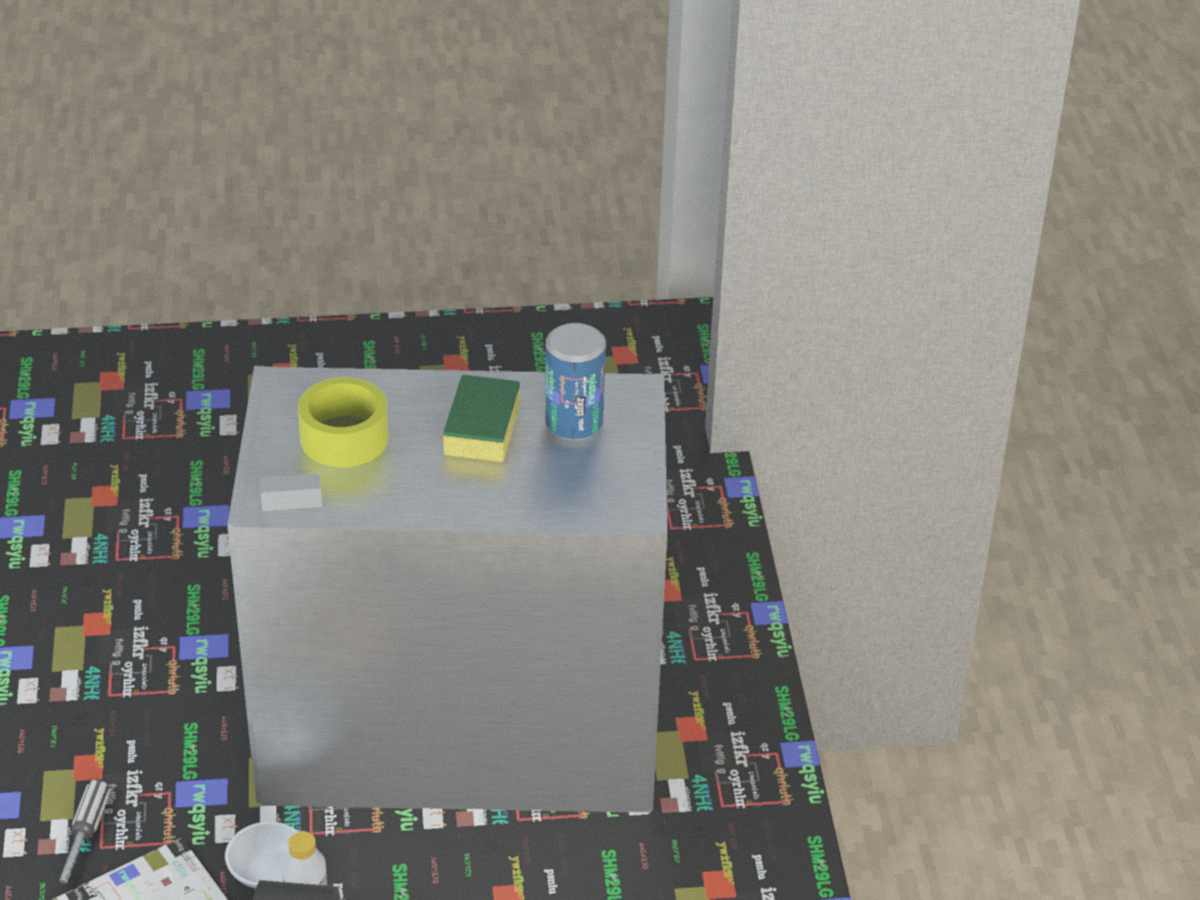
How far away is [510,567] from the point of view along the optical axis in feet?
9.13

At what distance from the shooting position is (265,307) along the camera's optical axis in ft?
15.78

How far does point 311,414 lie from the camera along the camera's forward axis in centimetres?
285.0

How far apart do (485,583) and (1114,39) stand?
3234mm

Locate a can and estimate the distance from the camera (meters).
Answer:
[575,381], 2.804 meters

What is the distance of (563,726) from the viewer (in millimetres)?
2951

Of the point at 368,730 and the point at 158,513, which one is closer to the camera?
the point at 368,730

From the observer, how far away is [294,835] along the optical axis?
9.343 feet

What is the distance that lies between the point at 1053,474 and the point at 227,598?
1.76 meters

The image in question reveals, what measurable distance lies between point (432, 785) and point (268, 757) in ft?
0.65

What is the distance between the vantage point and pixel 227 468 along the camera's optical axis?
11.484 ft

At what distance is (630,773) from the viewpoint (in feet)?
9.86

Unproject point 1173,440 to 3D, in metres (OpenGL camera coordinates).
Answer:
(1.031, 0.017, -4.573)

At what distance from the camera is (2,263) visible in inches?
192.74

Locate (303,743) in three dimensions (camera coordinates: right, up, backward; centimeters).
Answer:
(-34.6, -34.3, -297.2)

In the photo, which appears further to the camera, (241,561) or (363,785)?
(363,785)

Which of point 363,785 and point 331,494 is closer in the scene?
point 331,494

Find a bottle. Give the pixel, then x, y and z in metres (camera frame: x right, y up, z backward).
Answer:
(303, 861), at (-0.331, -0.460, -2.841)

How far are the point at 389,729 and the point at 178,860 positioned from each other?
0.955ft
